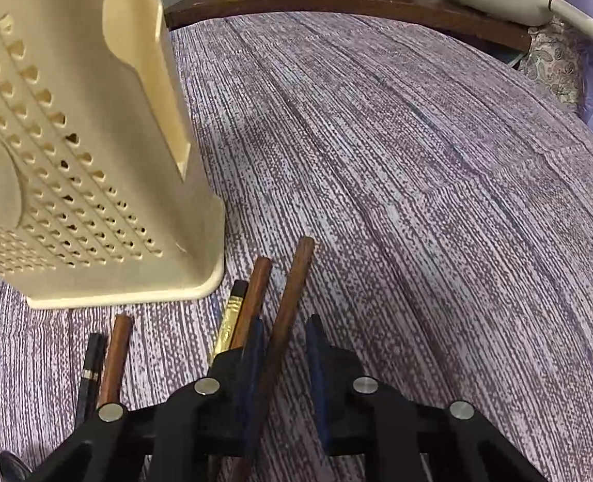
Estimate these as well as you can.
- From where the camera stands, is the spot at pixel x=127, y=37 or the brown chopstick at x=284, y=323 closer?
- The nearer one is the spot at pixel x=127, y=37.
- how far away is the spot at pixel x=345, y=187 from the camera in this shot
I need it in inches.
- The depth is 6.7 inches.
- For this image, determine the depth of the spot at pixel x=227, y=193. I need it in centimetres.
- Its depth is about 17.5 centimetres.
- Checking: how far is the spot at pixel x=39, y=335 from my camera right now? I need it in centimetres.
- 12.9 centimetres from the camera.
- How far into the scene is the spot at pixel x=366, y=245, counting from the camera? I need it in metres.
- 0.149 metres, roughly.
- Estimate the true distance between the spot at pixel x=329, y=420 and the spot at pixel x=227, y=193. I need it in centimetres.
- About 13.7 centimetres apart.
